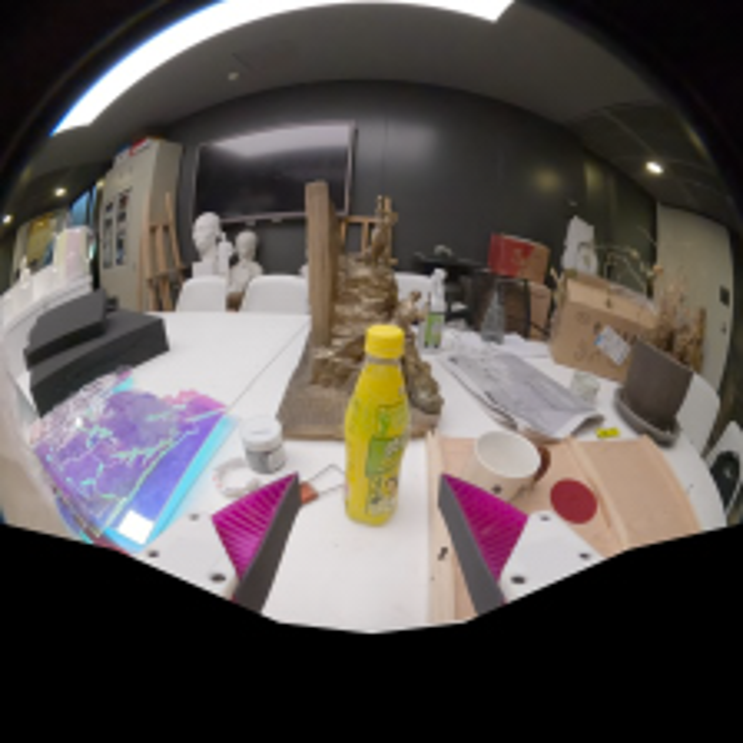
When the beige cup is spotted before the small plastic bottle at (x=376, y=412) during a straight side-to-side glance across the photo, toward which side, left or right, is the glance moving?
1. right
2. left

2

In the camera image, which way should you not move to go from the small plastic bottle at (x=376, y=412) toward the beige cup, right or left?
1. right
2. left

2

